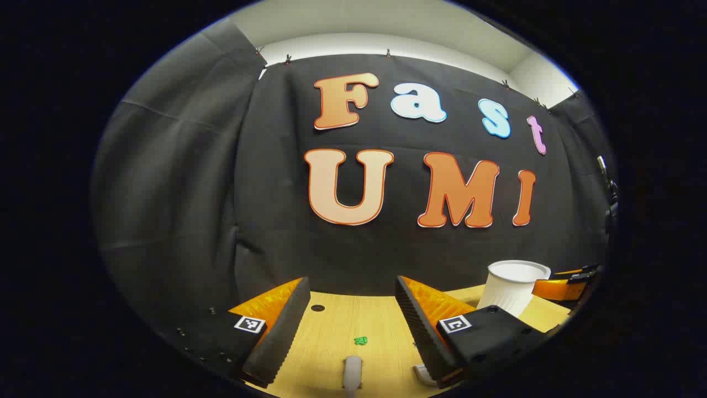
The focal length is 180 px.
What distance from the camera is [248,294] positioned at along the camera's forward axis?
0.573m

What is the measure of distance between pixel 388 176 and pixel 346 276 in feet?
1.639

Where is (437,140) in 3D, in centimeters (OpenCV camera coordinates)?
(33.0, -27.8, 59.9)

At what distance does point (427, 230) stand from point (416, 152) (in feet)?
1.124

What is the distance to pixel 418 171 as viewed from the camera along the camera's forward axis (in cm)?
62.2

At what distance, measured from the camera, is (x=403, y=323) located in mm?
509

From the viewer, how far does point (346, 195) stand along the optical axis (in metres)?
0.656

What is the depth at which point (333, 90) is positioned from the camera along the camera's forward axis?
24.23 inches

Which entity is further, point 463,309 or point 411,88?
point 411,88

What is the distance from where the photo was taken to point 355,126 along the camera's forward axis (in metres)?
0.625

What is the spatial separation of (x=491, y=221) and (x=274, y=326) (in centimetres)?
83.5

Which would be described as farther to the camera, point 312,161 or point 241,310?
point 312,161

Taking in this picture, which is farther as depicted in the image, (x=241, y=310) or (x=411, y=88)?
(x=411, y=88)

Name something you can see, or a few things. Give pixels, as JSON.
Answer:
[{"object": "small green scrap", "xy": [360, 340]}, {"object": "wooden desktop", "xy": [331, 343]}, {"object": "bin", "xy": [513, 284]}]

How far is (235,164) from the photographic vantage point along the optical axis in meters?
0.573

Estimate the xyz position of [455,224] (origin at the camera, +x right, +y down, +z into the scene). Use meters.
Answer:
(0.412, 0.099, 0.627)

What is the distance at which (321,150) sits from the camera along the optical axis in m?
0.643

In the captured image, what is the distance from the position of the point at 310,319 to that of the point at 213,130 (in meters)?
0.898
